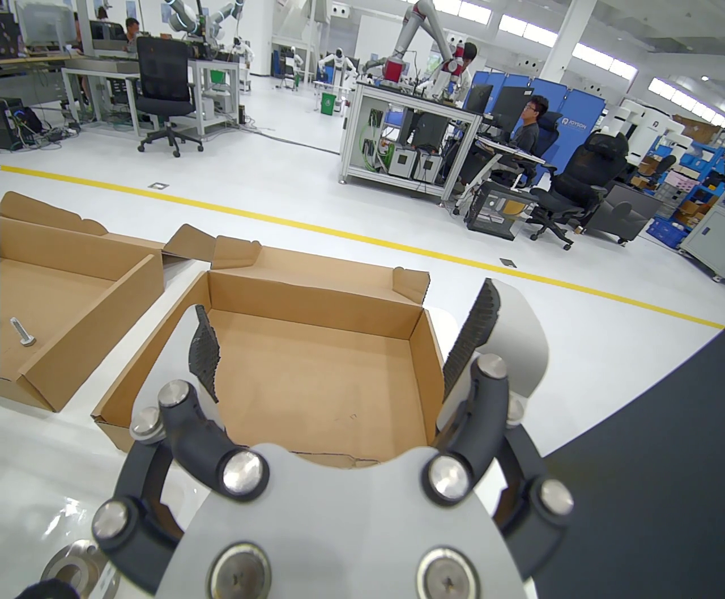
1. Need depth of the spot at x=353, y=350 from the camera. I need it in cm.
39.4cm, roughly.
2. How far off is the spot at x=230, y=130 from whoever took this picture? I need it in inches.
Approximately 140.5in.
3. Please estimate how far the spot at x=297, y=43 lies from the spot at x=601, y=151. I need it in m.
They're about 6.507m apart.
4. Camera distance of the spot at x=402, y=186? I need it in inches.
Depth: 107.4in.
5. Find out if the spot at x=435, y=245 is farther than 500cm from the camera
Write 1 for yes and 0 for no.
0
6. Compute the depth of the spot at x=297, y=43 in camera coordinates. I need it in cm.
Estimated at 592.2cm.
